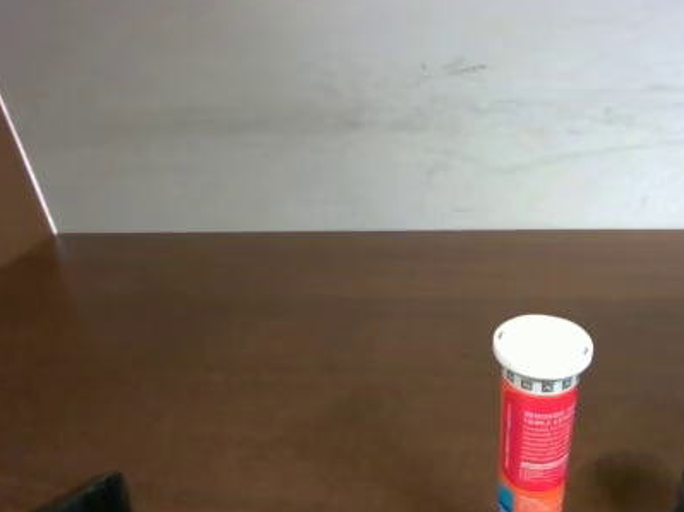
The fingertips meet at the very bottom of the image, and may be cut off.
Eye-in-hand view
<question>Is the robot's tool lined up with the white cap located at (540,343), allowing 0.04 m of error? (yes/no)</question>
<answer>no</answer>
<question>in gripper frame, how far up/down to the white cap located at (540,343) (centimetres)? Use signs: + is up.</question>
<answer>-2.3</answer>
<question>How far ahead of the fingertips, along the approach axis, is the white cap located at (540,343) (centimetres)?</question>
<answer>9.3</answer>
